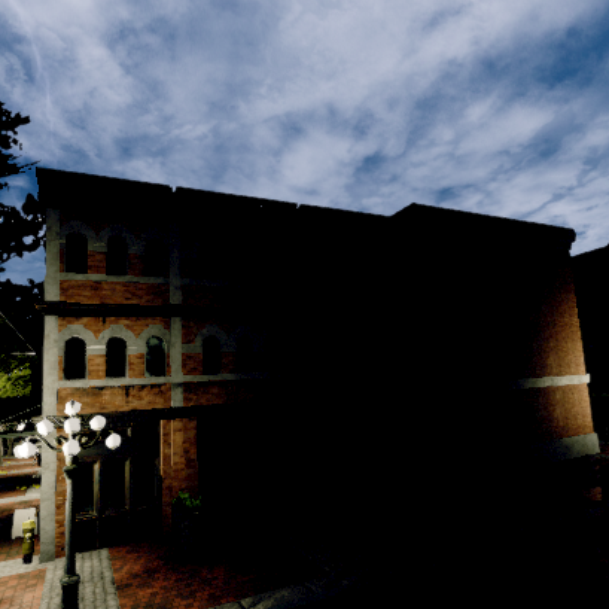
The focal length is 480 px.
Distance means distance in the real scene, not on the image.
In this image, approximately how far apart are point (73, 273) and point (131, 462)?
521 centimetres

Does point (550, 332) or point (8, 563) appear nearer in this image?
point (8, 563)

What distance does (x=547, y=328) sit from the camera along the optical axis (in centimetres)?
2040

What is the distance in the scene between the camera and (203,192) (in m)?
14.6

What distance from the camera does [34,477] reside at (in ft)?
85.5

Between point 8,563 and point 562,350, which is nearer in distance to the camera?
point 8,563

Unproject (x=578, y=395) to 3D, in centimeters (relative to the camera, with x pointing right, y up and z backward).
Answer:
(1245, -417, -2048)

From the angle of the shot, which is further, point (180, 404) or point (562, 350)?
point (562, 350)

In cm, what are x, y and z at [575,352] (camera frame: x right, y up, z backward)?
(1252, -225, -2091)

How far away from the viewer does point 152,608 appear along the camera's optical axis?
8.52m

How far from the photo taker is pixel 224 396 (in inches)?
555

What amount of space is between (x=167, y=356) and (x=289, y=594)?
7339mm

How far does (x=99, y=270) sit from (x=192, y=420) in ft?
15.8

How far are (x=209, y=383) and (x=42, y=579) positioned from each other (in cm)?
579

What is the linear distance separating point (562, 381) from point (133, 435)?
17407 mm

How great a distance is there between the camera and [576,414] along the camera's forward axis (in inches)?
796

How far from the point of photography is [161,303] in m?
13.9

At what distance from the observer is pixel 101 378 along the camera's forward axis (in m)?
12.9

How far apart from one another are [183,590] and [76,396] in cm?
579

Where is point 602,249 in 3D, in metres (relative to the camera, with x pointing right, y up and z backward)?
(24.52, 4.43, -37.42)

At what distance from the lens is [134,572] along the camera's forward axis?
1041cm
